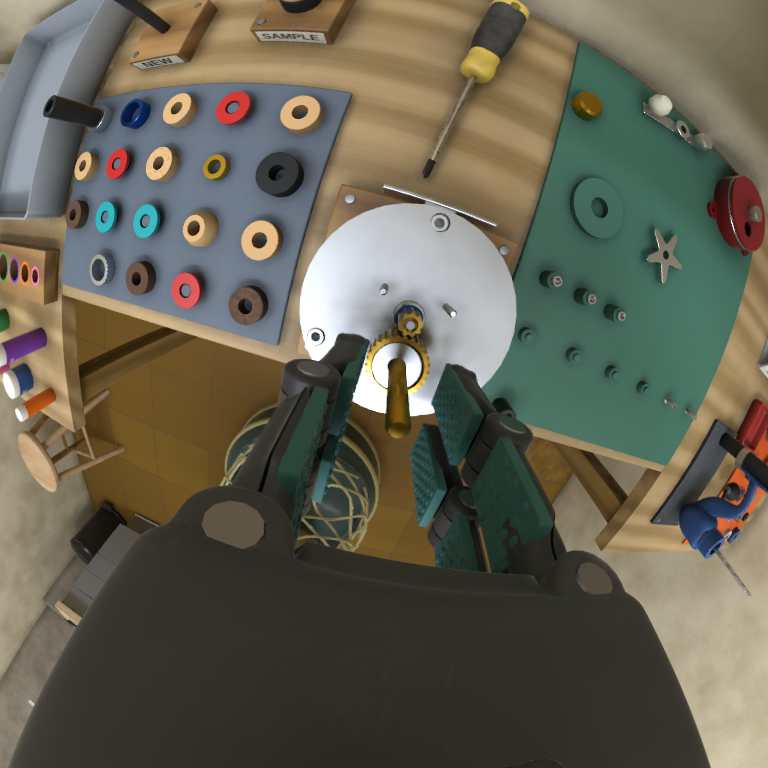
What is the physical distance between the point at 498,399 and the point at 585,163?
0.727 feet

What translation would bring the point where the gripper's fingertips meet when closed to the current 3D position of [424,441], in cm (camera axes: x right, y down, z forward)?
(1.4, 0.9, 0.8)

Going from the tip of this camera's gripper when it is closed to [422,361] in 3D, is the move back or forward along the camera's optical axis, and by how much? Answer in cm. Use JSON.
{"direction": "forward", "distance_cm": 2.2}

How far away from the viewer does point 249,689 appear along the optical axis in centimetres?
1.7

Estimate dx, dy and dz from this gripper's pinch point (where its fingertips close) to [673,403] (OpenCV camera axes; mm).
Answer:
(305, 6, 126)

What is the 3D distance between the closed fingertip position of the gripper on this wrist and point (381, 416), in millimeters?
1011

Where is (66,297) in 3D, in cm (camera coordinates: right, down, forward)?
(-38.8, -10.6, 25.9)

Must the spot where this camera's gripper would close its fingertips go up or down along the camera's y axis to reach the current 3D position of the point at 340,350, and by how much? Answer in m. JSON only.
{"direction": "up", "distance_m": 0.026}

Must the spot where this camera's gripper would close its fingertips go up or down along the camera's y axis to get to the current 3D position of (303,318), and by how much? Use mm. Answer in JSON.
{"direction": "up", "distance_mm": 49}

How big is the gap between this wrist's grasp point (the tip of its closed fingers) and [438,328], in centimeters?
6.1

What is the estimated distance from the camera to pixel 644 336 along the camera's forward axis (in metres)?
0.246

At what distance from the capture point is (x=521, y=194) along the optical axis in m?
0.215

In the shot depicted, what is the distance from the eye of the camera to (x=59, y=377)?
0.952 feet

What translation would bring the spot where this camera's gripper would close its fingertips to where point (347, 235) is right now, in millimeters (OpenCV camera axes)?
(-20, -87, 19)

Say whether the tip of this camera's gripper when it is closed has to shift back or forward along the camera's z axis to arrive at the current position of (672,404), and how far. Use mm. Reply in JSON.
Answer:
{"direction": "forward", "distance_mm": 127}

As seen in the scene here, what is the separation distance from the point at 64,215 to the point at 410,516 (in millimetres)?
1416

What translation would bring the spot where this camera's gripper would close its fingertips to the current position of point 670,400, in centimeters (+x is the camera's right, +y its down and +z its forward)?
(30.6, 0.3, 13.2)

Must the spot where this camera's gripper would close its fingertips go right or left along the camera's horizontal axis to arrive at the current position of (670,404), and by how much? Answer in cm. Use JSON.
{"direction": "right", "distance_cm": 31.0}

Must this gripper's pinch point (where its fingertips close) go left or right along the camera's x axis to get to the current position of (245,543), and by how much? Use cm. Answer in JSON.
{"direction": "left", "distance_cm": 1.9}
